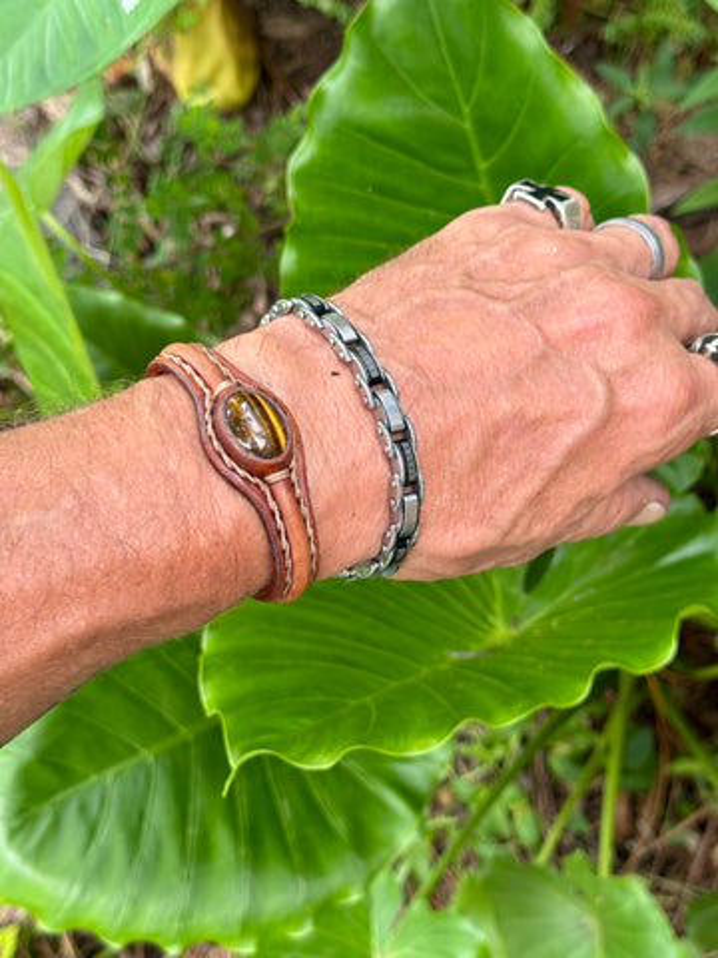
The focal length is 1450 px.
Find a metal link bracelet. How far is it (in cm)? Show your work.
Location: (385, 426)
Edges: (328, 300), (411, 545)
Size in the image = √((411 - 328)² + (545 - 300)²) = 259 px
Real size ≈ 6.2 cm
Depth = focal length · real size / size in the image = 1450 · 6.2 / 259 = 34.7 cm
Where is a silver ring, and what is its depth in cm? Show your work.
Location: (545, 202)
Edges: (509, 186), (579, 216)
Size in the image = √((579 - 509)² + (216 - 186)²) = 76 px
Real size ≈ 2.1 cm
Depth = focal length · real size / size in the image = 1450 · 2.1 / 76 = 40.1 cm
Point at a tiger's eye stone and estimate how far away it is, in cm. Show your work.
Location: (256, 426)
Edges: (234, 394), (280, 454)
Size in the image = √((280 - 234)² + (454 - 394)²) = 76 px
Real size ≈ 1.7 cm
Depth = focal length · real size / size in the image = 1450 · 1.7 / 76 = 32.4 cm
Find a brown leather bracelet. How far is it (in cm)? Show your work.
Location: (252, 458)
Edges: (196, 344), (312, 579)
Size in the image = √((312 - 196)² + (579 - 344)²) = 262 px
Real size ≈ 5.9 cm
Depth = focal length · real size / size in the image = 1450 · 5.9 / 262 = 32.7 cm
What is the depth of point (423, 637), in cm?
44.9
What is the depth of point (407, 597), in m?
0.46
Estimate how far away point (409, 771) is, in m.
0.45
